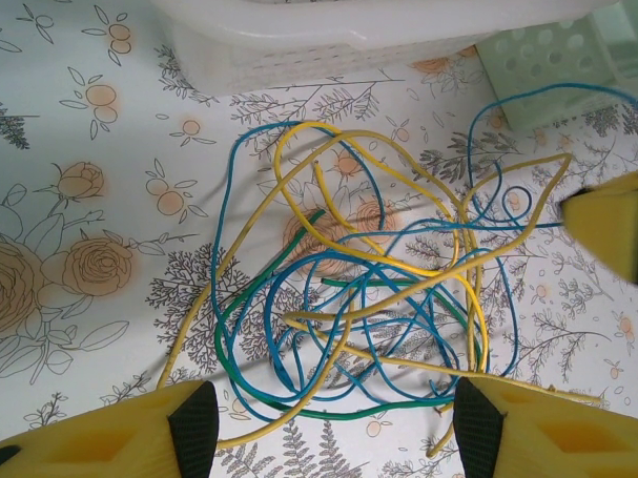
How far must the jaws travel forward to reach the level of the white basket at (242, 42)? 2.3 in more.
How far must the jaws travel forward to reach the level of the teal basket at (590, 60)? 7.8 in more.
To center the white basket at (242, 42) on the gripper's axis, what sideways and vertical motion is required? Move the gripper 1.0 in to the left and 2.9 in up.
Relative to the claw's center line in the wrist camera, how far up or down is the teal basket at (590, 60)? 2.6 in up in the wrist view.
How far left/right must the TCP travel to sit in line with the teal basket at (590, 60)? Just about 6.0 in to the right.
